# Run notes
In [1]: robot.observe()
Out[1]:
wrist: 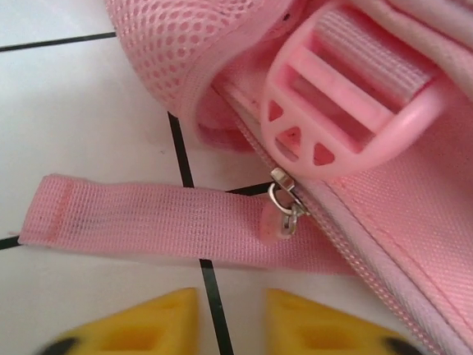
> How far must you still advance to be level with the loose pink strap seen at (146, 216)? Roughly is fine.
1 inch.
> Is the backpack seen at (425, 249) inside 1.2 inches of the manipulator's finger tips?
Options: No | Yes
No
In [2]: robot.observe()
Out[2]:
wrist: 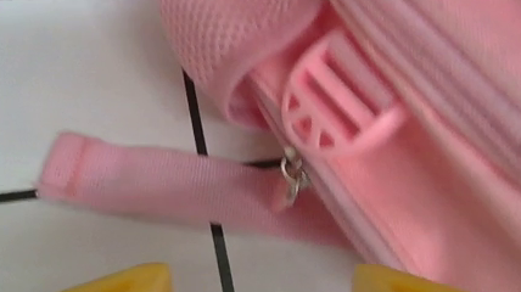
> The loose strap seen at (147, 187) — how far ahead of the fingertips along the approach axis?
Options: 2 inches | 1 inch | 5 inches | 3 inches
3 inches
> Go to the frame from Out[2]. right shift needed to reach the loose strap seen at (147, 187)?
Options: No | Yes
No
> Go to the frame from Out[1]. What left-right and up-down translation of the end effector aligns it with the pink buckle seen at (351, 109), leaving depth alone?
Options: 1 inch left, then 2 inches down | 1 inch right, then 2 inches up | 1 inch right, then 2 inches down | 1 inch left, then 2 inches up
1 inch right, then 2 inches up
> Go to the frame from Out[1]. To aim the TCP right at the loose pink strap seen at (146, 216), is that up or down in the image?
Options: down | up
up
